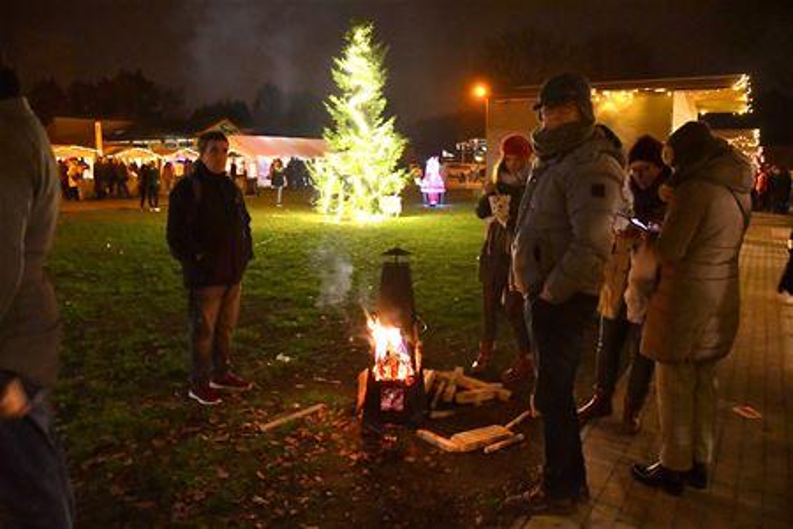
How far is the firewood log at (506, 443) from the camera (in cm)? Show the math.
Edges: (483, 452), (524, 435)
Physical size ≈ 31.4 cm
Apparent size = √((524 − 483)² + (452 − 435)²) = 44 px
Focal length ≈ 670 px
Distance from the camera = focal length × physical size / apparent size = 670 × 31.4 / 44 = 478.1 cm
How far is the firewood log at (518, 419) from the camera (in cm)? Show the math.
Edges: (506, 428), (531, 411)
Physical size ≈ 23.8 cm
Apparent size = √((531 − 506)² + (428 − 411)²) = 30 px
Distance from the camera = focal length × physical size / apparent size = 670 × 23.8 / 30 = 531.5 cm
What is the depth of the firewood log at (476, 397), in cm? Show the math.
Edges: (455, 396), (497, 395)
Physical size ≈ 34.4 cm
Apparent size = √((497 − 455)² + (396 − 395)²) = 42 px
Distance from the camera = focal length × physical size / apparent size = 670 × 34.4 / 42 = 548.8 cm
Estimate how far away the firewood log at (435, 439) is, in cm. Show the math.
Edges: (416, 431), (459, 449)
Physical size ≈ 33.7 cm
Apparent size = √((459 − 416)² + (449 − 431)²) = 47 px
Distance from the camera = focal length × physical size / apparent size = 670 × 33.7 / 47 = 480.4 cm
